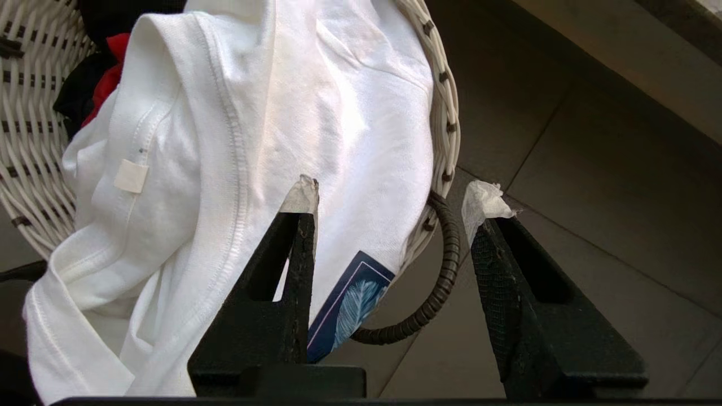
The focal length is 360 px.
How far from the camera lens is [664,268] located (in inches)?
28.26

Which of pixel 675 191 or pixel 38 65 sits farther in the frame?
pixel 675 191

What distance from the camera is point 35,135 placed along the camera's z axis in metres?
0.32

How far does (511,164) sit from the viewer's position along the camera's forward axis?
0.66 m

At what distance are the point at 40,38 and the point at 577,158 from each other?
0.75 meters

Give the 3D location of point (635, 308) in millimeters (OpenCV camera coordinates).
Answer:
(550, 212, 734)

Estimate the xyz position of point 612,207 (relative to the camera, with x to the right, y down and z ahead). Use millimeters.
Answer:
(467, 7, 684)

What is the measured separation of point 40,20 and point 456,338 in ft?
2.35

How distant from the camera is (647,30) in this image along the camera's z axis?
1.441 feet

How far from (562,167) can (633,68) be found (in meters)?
0.19

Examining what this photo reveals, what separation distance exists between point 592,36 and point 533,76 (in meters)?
0.11

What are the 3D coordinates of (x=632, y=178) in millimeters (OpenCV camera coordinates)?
(495, -47, 669)

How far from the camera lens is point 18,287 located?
0.39 metres

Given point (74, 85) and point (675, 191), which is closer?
point (74, 85)

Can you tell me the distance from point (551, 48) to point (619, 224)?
35.7 cm

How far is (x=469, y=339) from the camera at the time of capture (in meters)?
0.70

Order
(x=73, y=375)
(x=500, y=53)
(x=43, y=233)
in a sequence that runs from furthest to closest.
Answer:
(x=500, y=53), (x=43, y=233), (x=73, y=375)

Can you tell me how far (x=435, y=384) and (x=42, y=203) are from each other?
677 mm

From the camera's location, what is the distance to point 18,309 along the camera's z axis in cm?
39.2

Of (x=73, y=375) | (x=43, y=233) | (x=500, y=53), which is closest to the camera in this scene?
(x=73, y=375)

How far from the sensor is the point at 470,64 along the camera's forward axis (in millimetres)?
611

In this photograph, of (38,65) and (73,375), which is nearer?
(73,375)

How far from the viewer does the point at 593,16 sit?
18.62 inches
